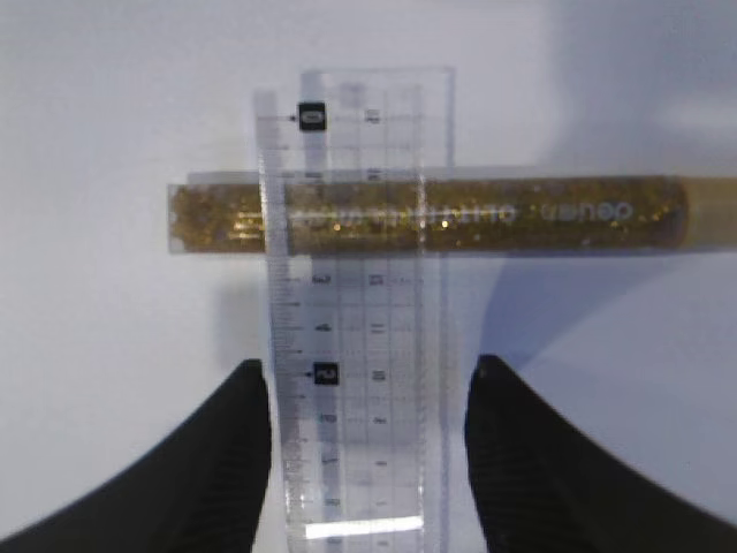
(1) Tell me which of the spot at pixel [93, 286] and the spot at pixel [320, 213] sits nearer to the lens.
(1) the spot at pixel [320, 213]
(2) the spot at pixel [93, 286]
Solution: 1
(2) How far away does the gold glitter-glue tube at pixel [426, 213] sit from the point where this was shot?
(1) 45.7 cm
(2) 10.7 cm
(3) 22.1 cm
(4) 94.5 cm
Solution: 2
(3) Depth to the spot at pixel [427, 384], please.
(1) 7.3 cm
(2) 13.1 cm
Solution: 2
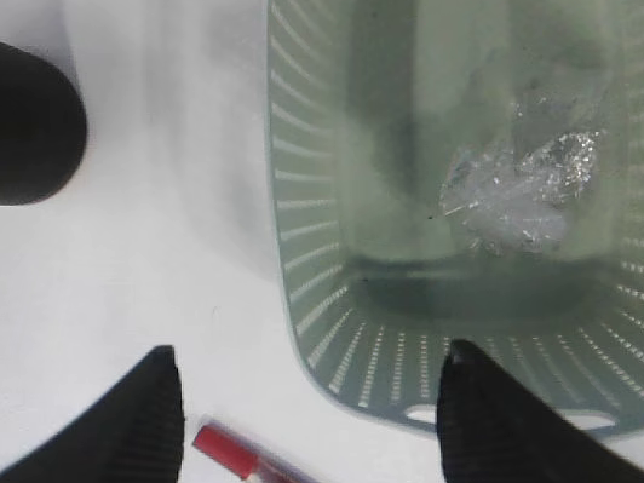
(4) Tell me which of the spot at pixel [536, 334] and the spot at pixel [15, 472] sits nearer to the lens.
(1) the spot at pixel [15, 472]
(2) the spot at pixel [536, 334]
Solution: 1
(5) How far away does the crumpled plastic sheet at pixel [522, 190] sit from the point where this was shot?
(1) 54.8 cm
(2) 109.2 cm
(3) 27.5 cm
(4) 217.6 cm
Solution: 3
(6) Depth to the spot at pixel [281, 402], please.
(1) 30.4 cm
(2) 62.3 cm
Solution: 1
